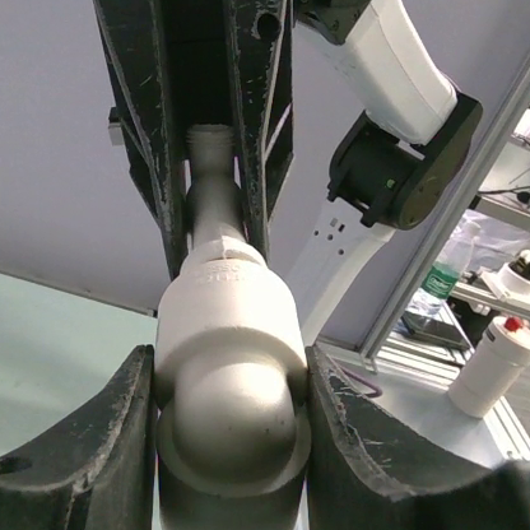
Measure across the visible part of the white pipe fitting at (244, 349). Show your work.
Actual size ≈ 3.3 cm
Edge pixels: (154, 353), (302, 347)
Size in the image = √((302 − 154)² + (353 − 347)²) = 148 px
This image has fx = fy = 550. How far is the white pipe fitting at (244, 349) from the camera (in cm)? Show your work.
Distance from the camera = focal length × actual size / size in the image = 550 × 3.3 / 148 = 12.3 cm
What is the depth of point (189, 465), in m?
0.12
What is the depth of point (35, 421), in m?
0.61
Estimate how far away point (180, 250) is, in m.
0.18
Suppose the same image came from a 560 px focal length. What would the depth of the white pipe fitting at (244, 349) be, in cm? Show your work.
Distance from the camera = focal length × actual size / size in the image = 560 × 3.3 / 148 = 12.5 cm
